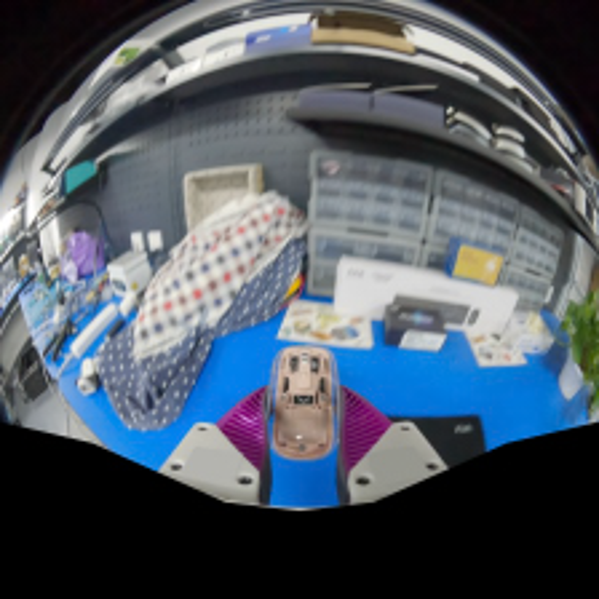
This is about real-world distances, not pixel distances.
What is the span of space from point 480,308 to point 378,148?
0.528 metres

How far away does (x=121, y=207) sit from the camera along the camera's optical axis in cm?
86.0

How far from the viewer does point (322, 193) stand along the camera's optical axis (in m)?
0.515

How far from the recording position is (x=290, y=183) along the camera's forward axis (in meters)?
0.668

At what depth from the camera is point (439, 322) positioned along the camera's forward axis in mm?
481

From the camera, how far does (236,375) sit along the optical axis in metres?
0.423

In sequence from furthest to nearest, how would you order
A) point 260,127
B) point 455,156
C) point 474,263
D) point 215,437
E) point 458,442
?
point 260,127 → point 455,156 → point 474,263 → point 458,442 → point 215,437

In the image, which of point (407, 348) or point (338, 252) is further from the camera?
point (338, 252)

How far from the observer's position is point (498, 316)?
0.479 meters

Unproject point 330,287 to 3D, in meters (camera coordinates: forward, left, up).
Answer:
(0.633, -0.082, 0.031)

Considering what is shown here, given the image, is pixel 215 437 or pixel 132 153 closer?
pixel 215 437

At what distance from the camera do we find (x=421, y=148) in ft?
1.646

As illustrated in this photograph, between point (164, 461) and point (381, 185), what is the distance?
689mm

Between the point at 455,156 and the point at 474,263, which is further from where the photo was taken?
the point at 455,156

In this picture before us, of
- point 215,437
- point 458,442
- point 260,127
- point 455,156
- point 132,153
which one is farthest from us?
point 132,153

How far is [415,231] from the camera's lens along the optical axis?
0.503m

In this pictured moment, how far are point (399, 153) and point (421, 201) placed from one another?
0.203 meters

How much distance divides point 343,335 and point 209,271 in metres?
0.325

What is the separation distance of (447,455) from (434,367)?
0.214 m

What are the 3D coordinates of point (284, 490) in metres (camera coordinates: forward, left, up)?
(0.238, 0.021, -0.265)

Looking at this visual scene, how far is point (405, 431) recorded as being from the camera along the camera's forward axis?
0.278ft

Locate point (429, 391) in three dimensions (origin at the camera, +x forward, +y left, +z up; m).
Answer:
(0.379, -0.251, -0.181)

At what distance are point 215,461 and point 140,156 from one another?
1.163m
